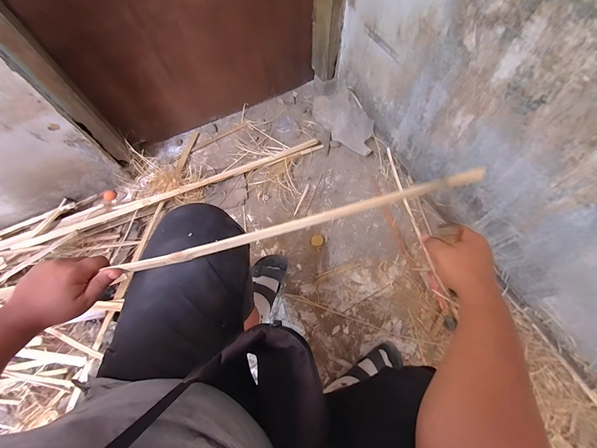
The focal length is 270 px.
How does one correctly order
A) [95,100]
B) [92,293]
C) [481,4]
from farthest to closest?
1. [95,100]
2. [481,4]
3. [92,293]

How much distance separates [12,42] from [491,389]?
3.295ft

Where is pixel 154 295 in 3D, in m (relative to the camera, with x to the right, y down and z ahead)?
(-0.217, 0.108, 0.400)

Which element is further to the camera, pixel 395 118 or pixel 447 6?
pixel 395 118

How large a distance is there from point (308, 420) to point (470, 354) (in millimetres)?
199

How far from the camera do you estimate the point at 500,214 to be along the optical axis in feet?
2.378

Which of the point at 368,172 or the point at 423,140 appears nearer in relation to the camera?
the point at 423,140

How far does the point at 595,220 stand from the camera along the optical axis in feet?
1.754

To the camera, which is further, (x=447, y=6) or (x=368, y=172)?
(x=368, y=172)

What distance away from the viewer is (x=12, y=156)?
0.726 meters

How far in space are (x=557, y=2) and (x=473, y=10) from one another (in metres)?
0.153

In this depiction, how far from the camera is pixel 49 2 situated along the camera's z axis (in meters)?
0.620

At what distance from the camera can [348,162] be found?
100.6 centimetres

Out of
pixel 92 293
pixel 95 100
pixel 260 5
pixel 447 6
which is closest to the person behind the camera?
pixel 92 293

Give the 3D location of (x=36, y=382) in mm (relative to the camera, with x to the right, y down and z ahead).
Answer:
(-702, 424, 713)

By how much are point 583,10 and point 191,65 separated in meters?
0.960

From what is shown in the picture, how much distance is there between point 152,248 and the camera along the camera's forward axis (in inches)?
16.73

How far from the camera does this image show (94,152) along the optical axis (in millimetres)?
833

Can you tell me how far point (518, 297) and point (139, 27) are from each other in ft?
4.309

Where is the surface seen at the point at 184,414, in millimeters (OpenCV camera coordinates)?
(-121, 202, 282)

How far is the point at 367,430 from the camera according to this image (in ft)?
1.181

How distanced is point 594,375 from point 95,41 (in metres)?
1.544

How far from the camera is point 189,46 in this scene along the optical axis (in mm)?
847
